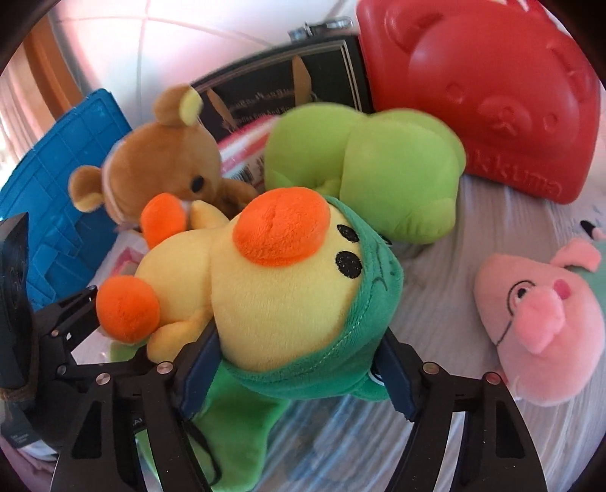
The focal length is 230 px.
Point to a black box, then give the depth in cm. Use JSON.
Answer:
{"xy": [272, 94], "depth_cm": 26.9}

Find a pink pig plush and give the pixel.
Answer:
[538, 321]

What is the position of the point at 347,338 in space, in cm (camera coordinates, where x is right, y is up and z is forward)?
(1.8, -3.1, 8.4)

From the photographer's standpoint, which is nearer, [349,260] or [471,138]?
[349,260]

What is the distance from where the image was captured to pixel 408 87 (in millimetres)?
179

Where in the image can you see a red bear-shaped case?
[492, 94]

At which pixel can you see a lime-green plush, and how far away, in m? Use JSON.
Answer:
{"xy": [378, 178], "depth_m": 0.157}

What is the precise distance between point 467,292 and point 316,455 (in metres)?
0.17

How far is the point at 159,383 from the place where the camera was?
0.198 ft

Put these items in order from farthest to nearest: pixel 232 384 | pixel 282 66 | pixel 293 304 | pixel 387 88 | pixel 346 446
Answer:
pixel 282 66 → pixel 387 88 → pixel 232 384 → pixel 346 446 → pixel 293 304

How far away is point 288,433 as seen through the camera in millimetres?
134

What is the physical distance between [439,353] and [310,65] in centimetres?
33.3

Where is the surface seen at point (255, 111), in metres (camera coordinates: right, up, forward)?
(-0.067, 0.223, 0.301)

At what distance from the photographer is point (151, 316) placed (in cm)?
9.7

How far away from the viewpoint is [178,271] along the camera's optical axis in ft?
0.35

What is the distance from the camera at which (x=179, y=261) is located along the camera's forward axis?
109mm

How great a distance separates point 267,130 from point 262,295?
24.4 centimetres

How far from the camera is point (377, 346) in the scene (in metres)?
0.09

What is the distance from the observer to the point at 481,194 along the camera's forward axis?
7.91 inches

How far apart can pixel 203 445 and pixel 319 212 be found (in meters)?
0.20

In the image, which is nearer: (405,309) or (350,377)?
(350,377)

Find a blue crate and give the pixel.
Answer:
(64, 166)
